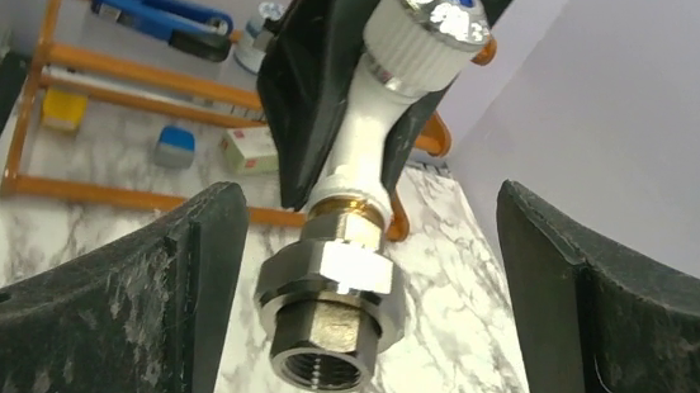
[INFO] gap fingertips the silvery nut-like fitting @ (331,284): 2.6 centimetres
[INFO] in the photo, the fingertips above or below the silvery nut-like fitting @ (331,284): above
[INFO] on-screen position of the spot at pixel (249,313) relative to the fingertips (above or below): below
